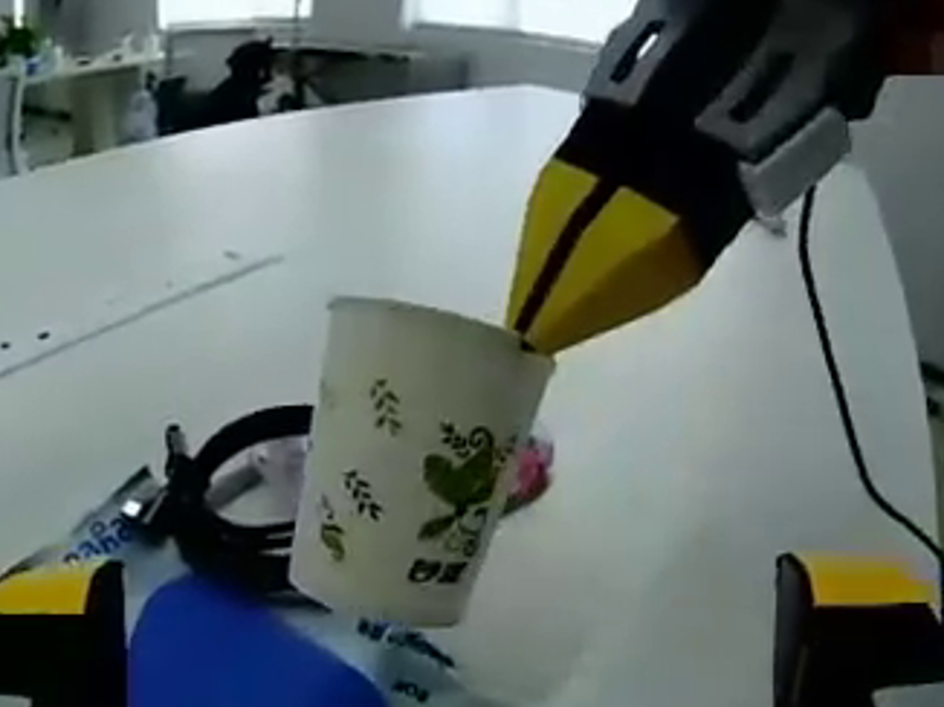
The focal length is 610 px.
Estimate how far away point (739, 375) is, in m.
0.419
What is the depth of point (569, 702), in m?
0.198
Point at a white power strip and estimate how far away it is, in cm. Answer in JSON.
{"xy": [123, 305], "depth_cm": 45.4}
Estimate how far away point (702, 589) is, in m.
0.247
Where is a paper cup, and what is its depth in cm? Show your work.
Position in the image: (432, 392)
Edges: (311, 444), (504, 484)
Apparent span = sqrt((504 - 311)^2 + (484 - 444)^2) = 197 px
Physical span: about 5.1 cm
Distance from the camera = focal length * physical span / apparent span = 610 * 5.1 / 197 = 15.8 cm
